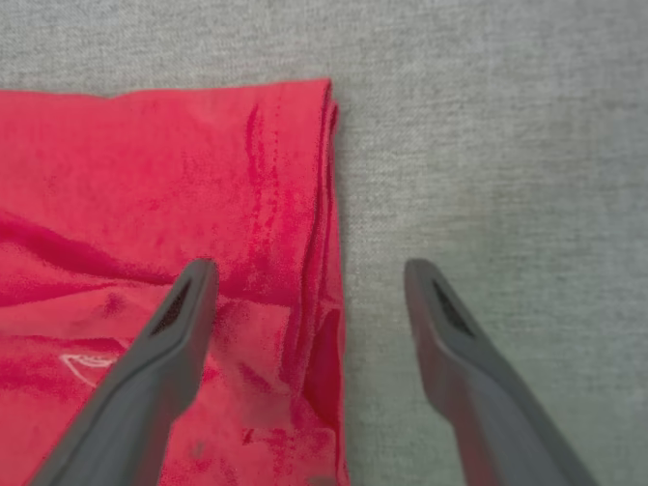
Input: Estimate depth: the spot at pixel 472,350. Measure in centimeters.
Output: about 8.2 centimeters
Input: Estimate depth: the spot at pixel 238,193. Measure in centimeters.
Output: about 12.8 centimeters
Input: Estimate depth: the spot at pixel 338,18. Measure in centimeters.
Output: about 13.3 centimeters
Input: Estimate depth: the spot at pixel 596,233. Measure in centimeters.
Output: about 12.4 centimeters
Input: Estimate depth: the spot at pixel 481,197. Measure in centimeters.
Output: about 12.7 centimeters
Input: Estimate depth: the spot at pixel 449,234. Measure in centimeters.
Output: about 12.9 centimeters
